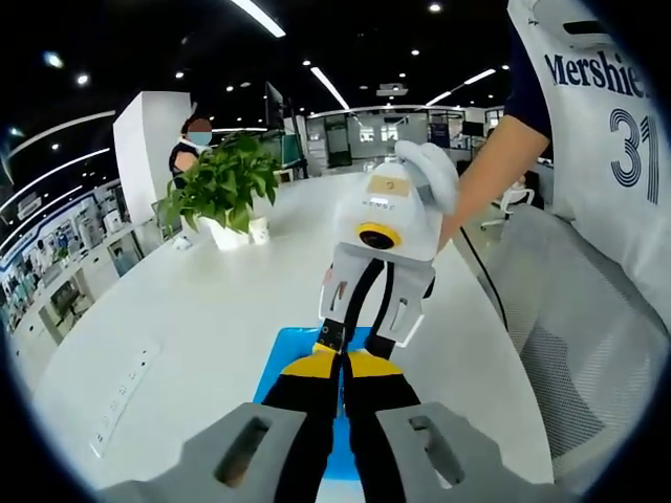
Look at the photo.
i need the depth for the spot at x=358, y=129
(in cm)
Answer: 490.1 cm
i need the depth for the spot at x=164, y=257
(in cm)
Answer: 67.9 cm
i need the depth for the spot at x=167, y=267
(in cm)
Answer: 58.8 cm
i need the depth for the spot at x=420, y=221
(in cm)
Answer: 12.5 cm
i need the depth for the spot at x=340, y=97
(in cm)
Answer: 438.0 cm
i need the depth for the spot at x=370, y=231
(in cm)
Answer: 13.5 cm
